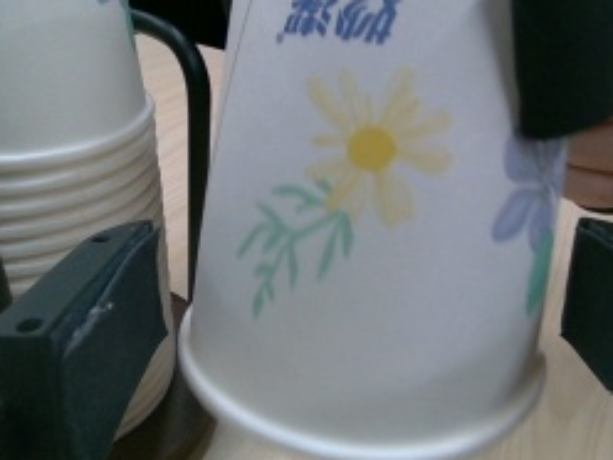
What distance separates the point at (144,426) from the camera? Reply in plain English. 176 millimetres, roughly.
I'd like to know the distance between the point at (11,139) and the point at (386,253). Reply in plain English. About 84 millimetres.
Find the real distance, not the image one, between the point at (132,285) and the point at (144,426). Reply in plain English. Close to 108 millimetres.
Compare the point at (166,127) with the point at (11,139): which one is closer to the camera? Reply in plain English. The nearer one is the point at (11,139).
